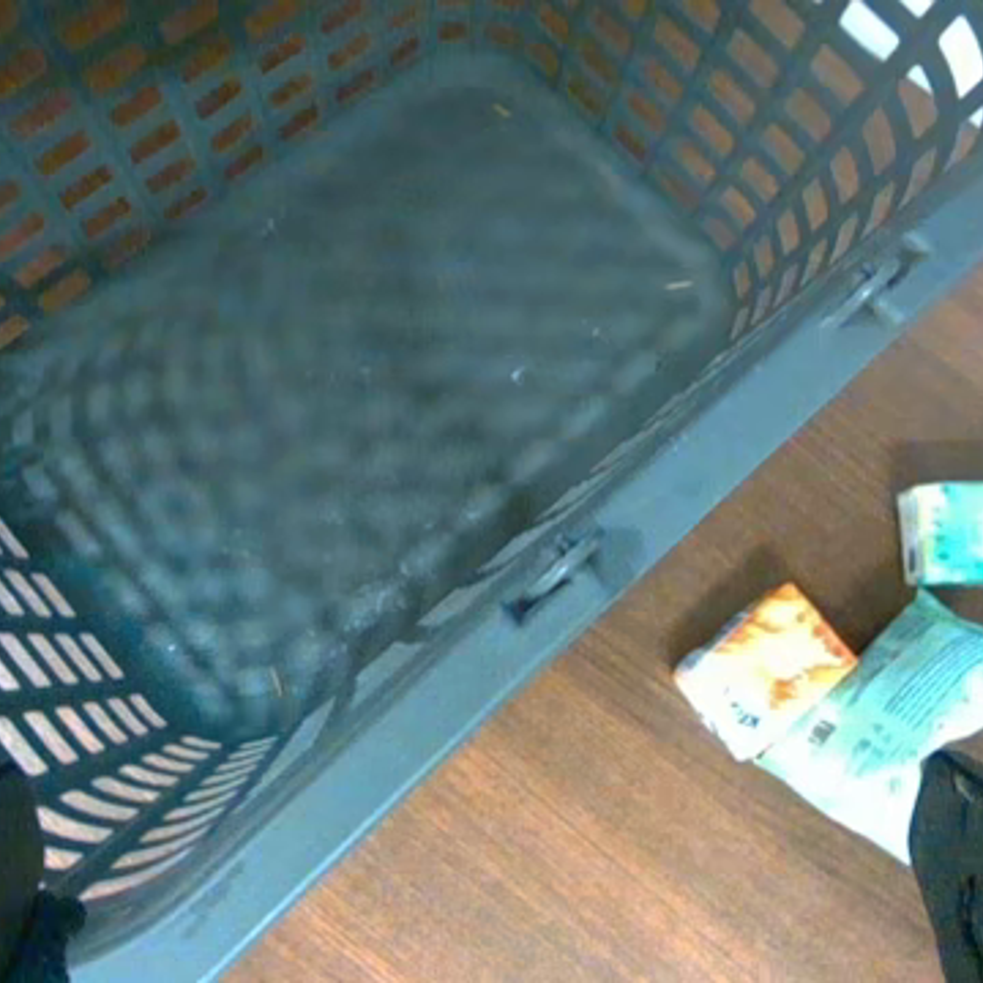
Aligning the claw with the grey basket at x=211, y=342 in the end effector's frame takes 13 cm to the left and 5 cm down.
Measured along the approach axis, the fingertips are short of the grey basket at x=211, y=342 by 33 cm.
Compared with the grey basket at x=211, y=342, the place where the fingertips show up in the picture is lower.
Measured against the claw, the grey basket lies left.
